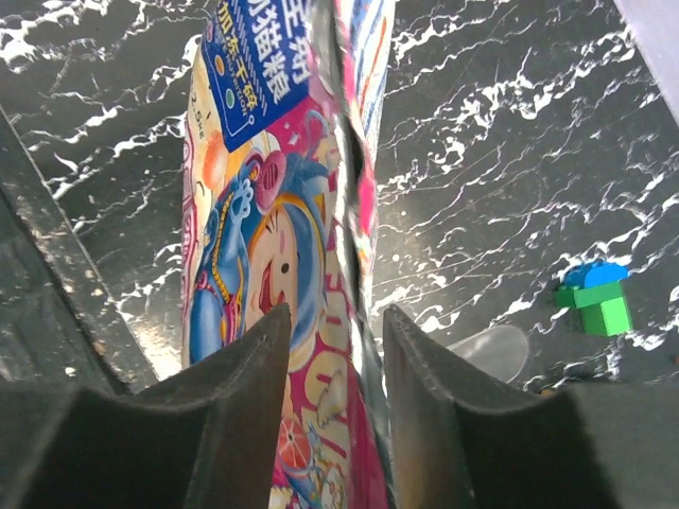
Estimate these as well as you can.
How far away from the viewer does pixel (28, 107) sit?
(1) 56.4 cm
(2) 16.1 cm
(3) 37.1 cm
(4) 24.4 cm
(3) 37.1 cm
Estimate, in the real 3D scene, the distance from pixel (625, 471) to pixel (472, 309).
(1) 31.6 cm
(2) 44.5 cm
(2) 44.5 cm
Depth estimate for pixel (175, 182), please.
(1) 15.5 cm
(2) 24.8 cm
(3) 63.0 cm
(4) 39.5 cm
(4) 39.5 cm
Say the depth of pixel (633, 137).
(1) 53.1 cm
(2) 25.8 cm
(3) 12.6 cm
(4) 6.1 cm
(1) 53.1 cm
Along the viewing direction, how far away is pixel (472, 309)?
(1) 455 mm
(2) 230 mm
(1) 455 mm
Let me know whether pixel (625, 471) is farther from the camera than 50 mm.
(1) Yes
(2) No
(2) No
